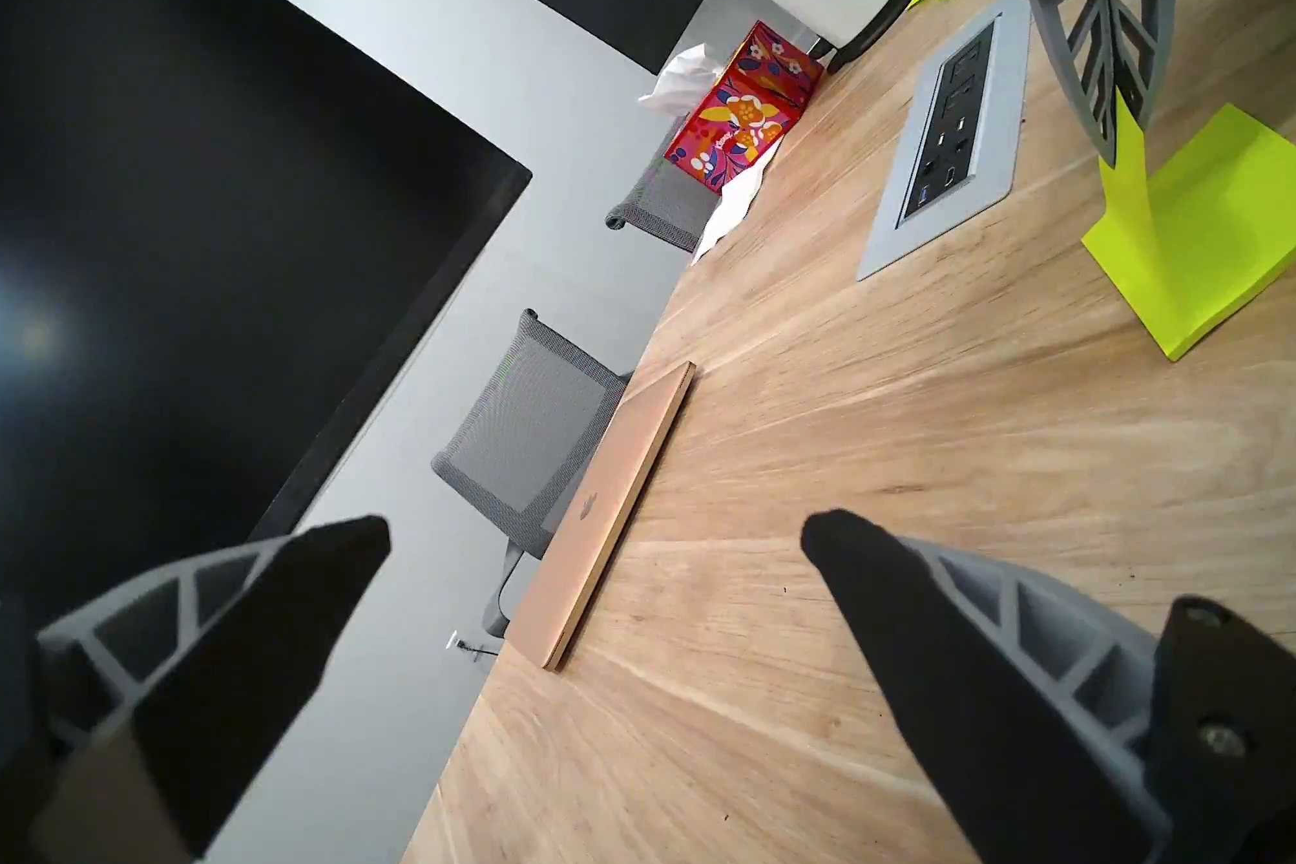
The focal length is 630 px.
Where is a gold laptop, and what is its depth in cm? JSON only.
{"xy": [548, 629], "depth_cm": 52.7}
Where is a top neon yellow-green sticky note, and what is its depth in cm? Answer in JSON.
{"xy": [1192, 238], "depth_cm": 16.8}
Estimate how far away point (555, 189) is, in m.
2.52
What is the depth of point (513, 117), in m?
2.46
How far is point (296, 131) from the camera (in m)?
0.34
